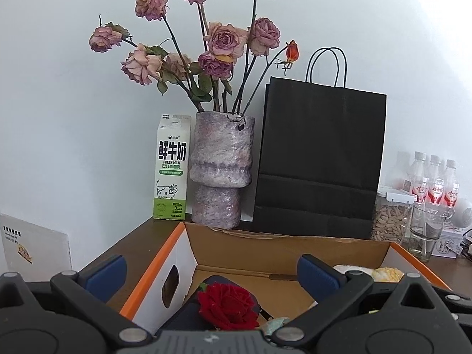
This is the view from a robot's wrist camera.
Input: I'm about to grab the milk carton at [172, 169]. How wide is it?
A. 4.4 centimeters
B. 7.1 centimeters
C. 1.8 centimeters
D. 2.8 centimeters
Output: B. 7.1 centimeters
Input: which is nearer, the red rose at [229, 306] or the black paper bag at [321, 162]
A. the red rose
B. the black paper bag
Output: A. the red rose
Input: Please compare the milk carton at [172, 169] and the open cardboard box at [272, 248] and say which is nearer to the camera.
A. the open cardboard box
B. the milk carton
Output: A. the open cardboard box
